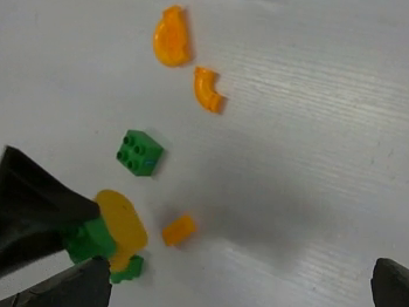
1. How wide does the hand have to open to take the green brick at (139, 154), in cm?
3.9 cm.
